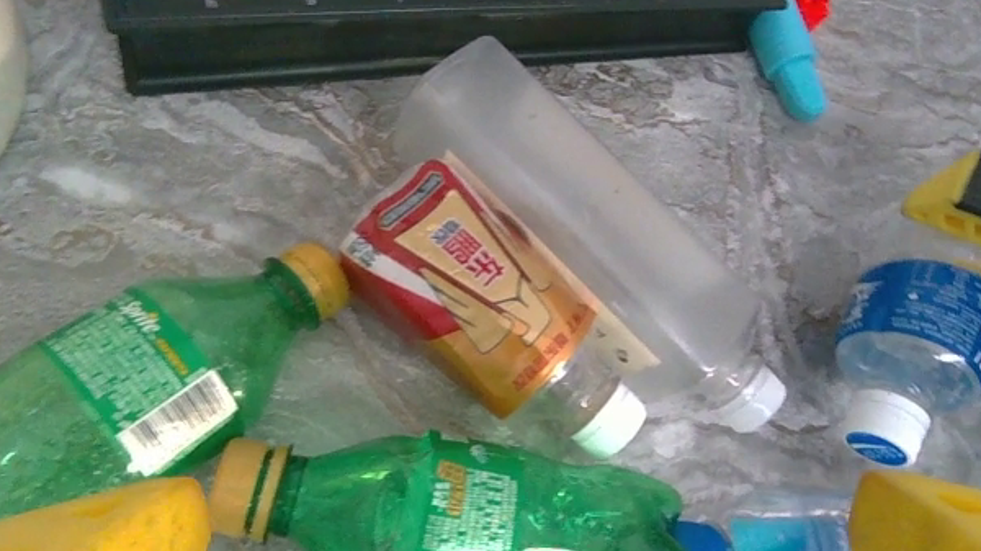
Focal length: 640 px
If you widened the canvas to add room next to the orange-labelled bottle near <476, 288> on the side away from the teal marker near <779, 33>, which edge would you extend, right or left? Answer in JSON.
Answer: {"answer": "left"}
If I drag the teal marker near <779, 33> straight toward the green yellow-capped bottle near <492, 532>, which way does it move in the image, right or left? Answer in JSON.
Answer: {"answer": "left"}
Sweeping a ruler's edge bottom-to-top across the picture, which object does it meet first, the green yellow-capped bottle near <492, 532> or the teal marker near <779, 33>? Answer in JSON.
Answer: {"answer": "the green yellow-capped bottle"}
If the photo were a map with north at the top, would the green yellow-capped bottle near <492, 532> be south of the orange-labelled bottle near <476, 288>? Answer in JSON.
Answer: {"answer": "yes"}
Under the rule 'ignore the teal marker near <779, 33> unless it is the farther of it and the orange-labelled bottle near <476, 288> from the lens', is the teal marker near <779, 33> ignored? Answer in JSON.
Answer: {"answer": "no"}
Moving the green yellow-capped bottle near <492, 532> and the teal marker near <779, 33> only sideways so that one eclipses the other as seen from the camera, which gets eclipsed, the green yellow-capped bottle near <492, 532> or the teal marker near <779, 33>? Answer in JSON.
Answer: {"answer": "the teal marker"}
